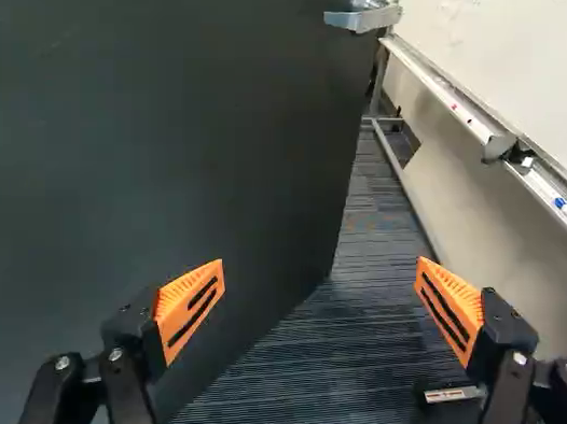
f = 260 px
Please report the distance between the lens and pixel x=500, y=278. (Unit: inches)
The camera is 34.1 inches from pixel x=500, y=278.
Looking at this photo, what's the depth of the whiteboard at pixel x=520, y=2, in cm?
Roughly 64.0 centimeters from the viewpoint.
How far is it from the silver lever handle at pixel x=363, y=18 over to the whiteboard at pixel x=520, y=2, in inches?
About 27.4 inches apart.
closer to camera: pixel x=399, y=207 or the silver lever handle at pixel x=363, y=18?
It looks like the silver lever handle at pixel x=363, y=18 is nearer.
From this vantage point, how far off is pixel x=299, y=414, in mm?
850 millimeters.
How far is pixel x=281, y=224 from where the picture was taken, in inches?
Roughly 27.6 inches from the viewpoint.
